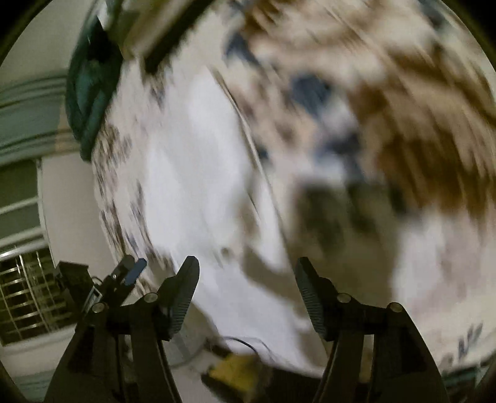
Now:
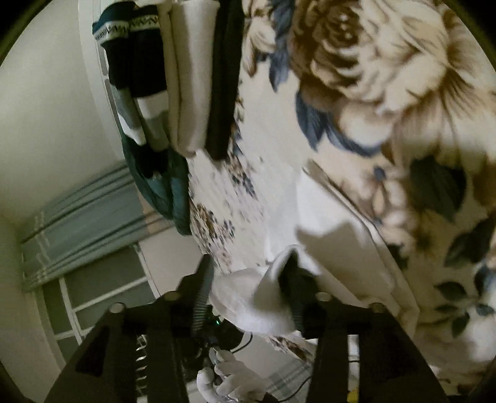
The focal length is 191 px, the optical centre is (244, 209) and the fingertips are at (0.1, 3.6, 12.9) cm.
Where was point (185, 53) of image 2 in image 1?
out of view
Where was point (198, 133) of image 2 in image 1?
[148, 41]
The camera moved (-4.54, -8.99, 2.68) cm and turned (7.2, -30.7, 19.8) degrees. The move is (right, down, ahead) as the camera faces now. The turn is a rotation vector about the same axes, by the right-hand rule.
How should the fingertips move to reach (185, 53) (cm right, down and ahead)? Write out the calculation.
In image 1: out of view, so can't triangulate
Depth by eye ≈ 17.2 cm
Right of the camera ≈ -7.5 cm
Down from the camera ≈ -19.7 cm
Offset = (right, down, depth) - fingertips = (-7.5, -19.7, 17.2) - (0.1, 3.6, 12.9) = (-7.6, -23.3, 4.3) cm
Between the fingers? no
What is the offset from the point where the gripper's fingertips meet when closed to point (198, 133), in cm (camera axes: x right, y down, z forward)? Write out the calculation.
In image 1: (148, 41)
Lens distortion: too large to triangulate
Depth by eye ≈ 29.4 cm
Right of the camera ≈ -7.7 cm
Down from the camera ≈ -12.7 cm
Offset = (right, down, depth) - fingertips = (-7.7, -12.7, 29.4) - (0.1, 3.6, 12.9) = (-7.8, -16.3, 16.5) cm
Between the fingers? no
